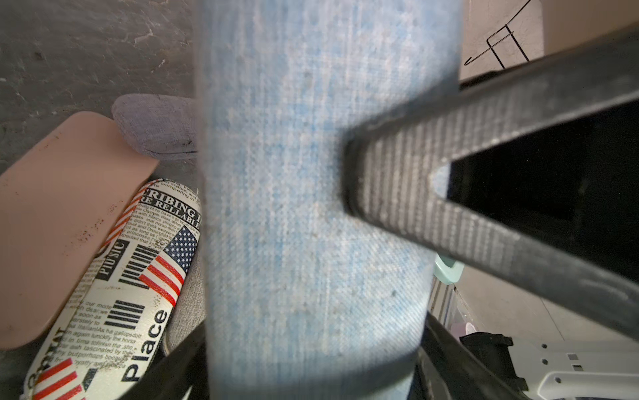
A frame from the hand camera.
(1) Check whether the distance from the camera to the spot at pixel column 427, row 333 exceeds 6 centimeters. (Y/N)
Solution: Y
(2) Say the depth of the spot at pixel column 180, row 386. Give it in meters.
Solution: 0.068 meters
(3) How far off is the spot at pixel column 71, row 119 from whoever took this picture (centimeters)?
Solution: 18.5 centimeters
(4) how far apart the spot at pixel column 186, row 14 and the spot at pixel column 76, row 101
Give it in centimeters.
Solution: 24.4 centimeters
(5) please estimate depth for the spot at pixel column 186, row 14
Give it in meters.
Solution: 0.369 meters
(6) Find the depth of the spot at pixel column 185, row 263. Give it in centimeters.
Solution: 19.8 centimeters
